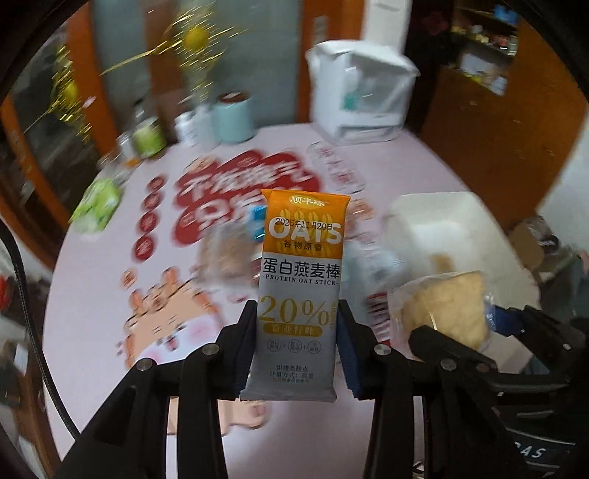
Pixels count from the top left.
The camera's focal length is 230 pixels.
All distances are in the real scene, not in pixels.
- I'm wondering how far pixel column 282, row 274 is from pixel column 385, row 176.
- 50.3 cm
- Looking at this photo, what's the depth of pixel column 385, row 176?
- 51.0 cm
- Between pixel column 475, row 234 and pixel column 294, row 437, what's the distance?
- 50.8 cm
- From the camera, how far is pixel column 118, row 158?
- 45.7 cm
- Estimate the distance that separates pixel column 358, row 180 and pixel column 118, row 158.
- 64.9 cm
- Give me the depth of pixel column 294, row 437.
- 21.2 cm
